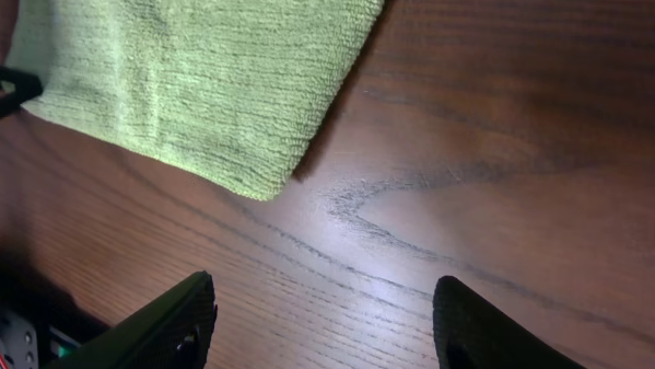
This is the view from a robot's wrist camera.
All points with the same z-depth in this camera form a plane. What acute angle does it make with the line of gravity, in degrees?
63
